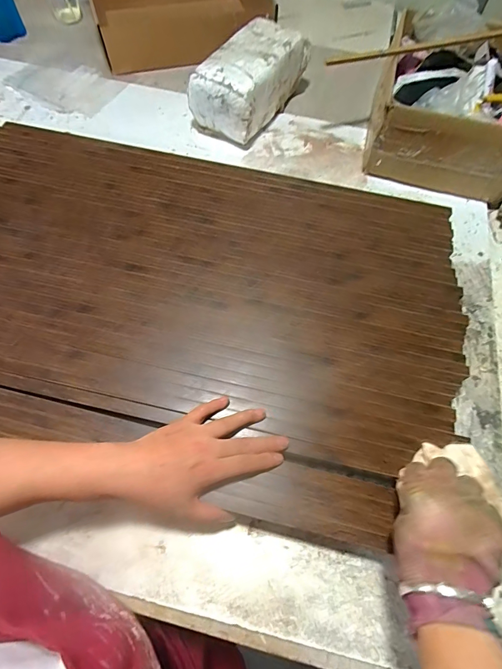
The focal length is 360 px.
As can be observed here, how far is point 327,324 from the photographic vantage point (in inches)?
18.16

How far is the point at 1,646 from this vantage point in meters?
0.18

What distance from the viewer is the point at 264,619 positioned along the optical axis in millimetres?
345

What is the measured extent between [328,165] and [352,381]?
448 mm

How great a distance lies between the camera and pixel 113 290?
1.540 ft

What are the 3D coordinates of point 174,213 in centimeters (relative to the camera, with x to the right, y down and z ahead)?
(-11.3, -18.0, 53.6)

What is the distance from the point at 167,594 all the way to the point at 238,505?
11.6 cm

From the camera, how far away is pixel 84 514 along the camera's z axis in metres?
0.38

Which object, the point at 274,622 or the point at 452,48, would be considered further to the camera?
the point at 452,48

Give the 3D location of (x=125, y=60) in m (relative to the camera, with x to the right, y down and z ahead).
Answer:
(-0.279, -0.607, 0.815)

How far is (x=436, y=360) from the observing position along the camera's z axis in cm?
44.2

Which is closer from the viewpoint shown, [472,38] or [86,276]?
[86,276]

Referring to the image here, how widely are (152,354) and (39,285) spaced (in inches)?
7.29

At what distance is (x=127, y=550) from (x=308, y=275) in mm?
393

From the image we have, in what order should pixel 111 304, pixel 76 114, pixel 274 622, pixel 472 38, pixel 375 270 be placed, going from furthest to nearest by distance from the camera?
pixel 76 114 → pixel 472 38 → pixel 375 270 → pixel 111 304 → pixel 274 622

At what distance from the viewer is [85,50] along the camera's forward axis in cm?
81.5

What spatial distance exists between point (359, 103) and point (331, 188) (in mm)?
318

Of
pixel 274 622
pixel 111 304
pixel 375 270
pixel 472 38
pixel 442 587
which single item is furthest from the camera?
pixel 472 38

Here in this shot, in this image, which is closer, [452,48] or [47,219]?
[47,219]

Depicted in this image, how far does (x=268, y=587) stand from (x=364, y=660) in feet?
0.37

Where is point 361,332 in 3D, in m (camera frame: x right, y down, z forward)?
(0.142, -0.002, 0.455)

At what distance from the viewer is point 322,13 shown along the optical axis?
0.94 metres

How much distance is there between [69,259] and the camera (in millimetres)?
494
